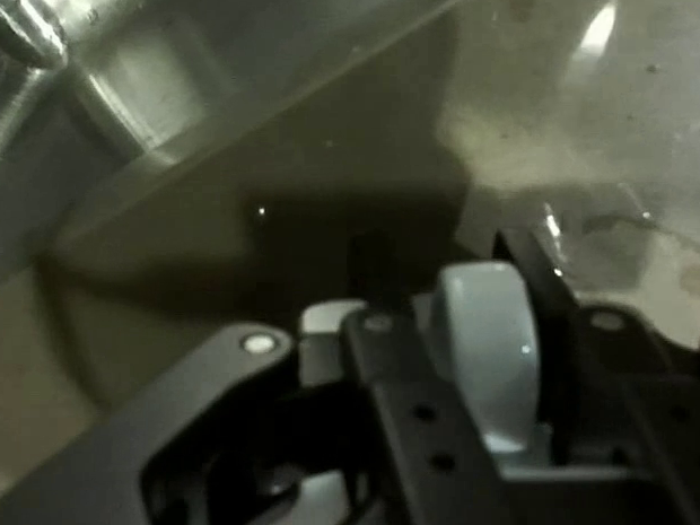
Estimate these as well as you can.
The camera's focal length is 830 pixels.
Question: From the camera's point of view, which is nearer: the counter at pixel (654, 131) or the mug at pixel (491, 357)?
Answer: mug

Question: What's the depth of the spot at (339, 362) in this frame? Report lengths in cm.
Answer: 12.8

Question: Does the spot at (632, 348) fall at a range of less than 20 cm from the camera? Yes or no?
Answer: yes

Question: Say the depth of the spot at (434, 340). Report lengths in cm.
Answer: 14.8

Question: What depth would a depth sensor at the camera report for the spot at (128, 493)? Report lengths in cm.
Answer: 9.0

Question: Along the viewing direction, how far away is the spot at (6, 474)? Report lengths in cm.
Answer: 22.8

Question: Can you tell me whether the spot at (465, 160) or the spot at (218, 42) is closer to the camera?
Answer: spot at (465, 160)

